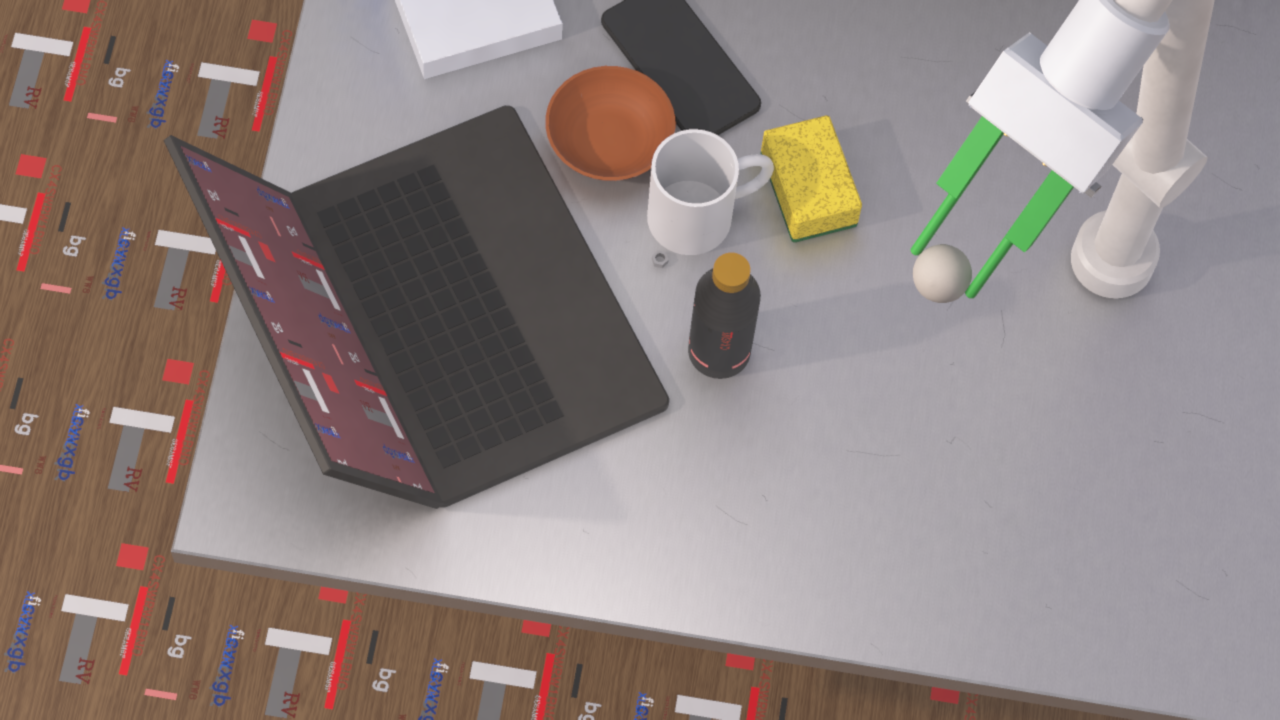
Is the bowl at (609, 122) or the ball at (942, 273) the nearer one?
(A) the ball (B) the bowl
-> (A) the ball
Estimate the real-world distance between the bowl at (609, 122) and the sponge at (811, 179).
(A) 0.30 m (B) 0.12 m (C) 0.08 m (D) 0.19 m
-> (D) 0.19 m
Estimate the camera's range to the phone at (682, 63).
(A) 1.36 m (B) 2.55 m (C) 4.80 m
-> (B) 2.55 m
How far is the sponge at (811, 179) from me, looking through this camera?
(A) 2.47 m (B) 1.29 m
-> (A) 2.47 m
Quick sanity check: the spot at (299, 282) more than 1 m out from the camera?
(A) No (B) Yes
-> (B) Yes
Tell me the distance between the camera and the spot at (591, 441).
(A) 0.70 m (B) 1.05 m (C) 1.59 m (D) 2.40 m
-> (D) 2.40 m
